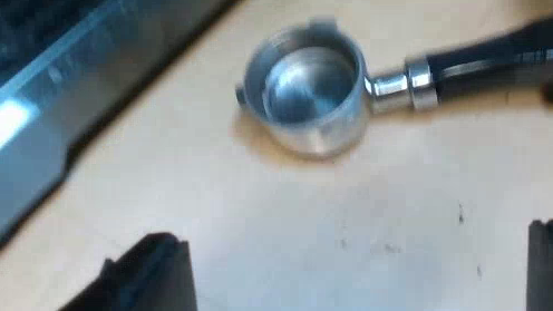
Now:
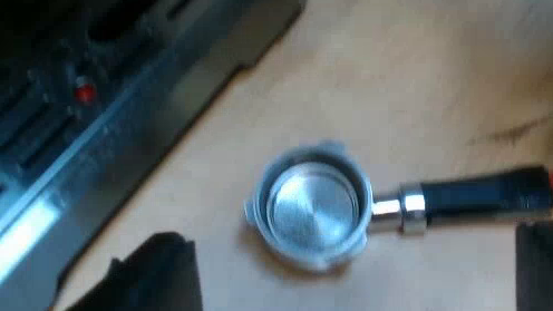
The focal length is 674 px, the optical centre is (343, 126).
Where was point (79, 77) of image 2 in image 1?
out of view
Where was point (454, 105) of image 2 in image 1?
[489, 14]
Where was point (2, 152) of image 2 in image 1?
[16, 24]
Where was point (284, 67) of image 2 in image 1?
out of view
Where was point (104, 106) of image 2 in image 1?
out of view
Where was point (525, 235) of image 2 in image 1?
on the gripper
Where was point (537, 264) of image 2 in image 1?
on the gripper
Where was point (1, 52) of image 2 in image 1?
out of view
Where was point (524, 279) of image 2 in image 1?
on the gripper
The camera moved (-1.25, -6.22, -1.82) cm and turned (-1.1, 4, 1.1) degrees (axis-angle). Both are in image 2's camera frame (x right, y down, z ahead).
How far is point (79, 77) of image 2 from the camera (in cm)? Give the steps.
Match in image 1: out of view, so can't triangulate
Depth: about 34.5 cm
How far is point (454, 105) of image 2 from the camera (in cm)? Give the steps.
Match in image 1: (489, 14)
Lens distortion: small
With the camera's turn undone = (489, 14) rotated by (1.1, -4, -1.1) degrees = (439, 0)
Parallax in y = 0 - 105 = -105 px
Pixels from centre = 0 - 126 = -126 px
Depth = (focal length * move down - pixels from centre * move ahead) / parallax = (674 * (-6.22) - (-126) * (-1.82)) / (-105) = (-4192.28 - 229.32) / (-105) = -4421.6 / (-105) = 42.1 cm
